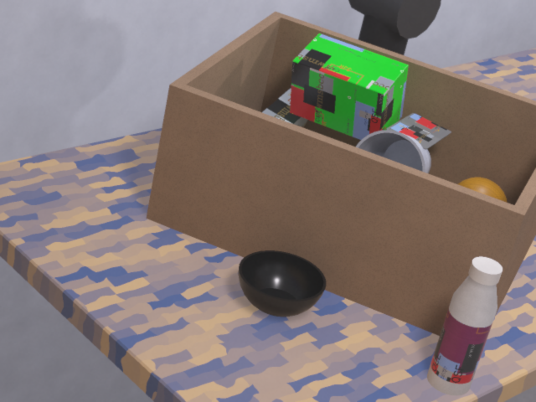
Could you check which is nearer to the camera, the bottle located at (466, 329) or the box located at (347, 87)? It looks like the bottle is nearer.
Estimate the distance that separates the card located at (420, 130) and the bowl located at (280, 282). approx 0.9 feet
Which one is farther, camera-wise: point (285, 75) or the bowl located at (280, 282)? Point (285, 75) lies farther out.
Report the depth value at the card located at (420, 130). About 4.9 feet from the camera.
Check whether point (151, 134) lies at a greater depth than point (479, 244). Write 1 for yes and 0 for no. 1
